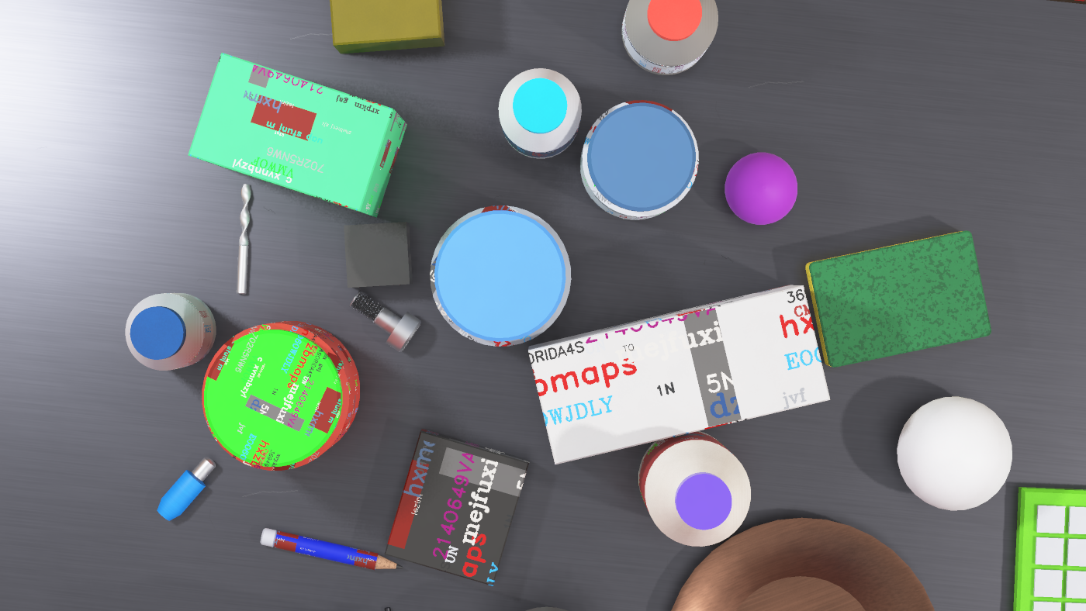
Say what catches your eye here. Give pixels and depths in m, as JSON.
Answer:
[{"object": "box", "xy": [678, 373], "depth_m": 1.568}, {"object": "jar", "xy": [500, 275], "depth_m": 1.565}]

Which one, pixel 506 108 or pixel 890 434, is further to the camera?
pixel 890 434

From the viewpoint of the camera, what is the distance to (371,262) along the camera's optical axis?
162.8 centimetres

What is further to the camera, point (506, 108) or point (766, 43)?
point (766, 43)

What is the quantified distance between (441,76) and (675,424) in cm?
26.2

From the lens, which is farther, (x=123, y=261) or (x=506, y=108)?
(x=123, y=261)

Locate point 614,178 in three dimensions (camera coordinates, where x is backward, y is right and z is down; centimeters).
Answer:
(-154.6, 4.0, -7.0)

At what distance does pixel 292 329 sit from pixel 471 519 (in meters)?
0.168

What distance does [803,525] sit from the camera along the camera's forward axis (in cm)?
164.9

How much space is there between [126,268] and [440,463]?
0.222 m

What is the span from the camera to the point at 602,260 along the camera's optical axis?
1665 mm

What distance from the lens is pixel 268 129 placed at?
151.1 centimetres

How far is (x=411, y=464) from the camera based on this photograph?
1640mm

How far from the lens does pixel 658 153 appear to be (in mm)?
1546

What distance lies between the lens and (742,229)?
166.5 centimetres

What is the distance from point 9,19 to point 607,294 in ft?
1.288

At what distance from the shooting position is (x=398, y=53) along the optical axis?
5.459 feet

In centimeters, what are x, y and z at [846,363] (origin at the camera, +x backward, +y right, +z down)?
(-163.6, 17.8, 3.4)
